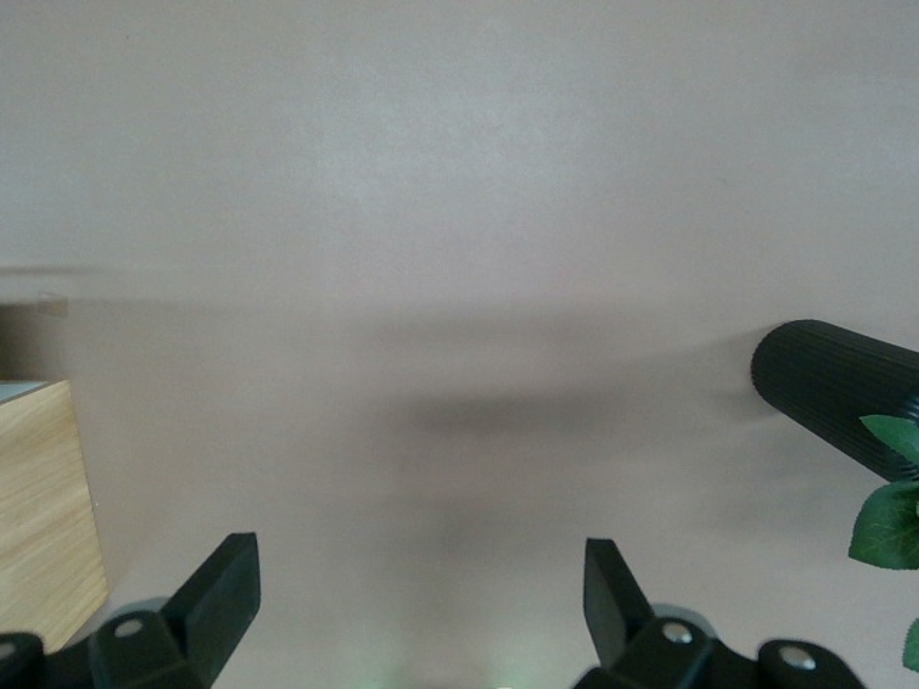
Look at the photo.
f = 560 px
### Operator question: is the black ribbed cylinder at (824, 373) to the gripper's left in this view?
no

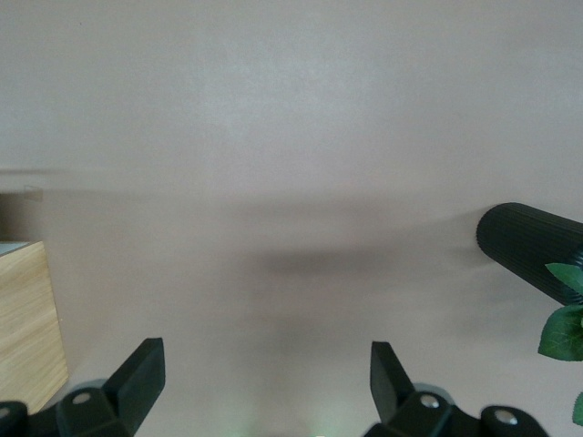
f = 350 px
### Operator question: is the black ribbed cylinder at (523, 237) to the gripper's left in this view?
no

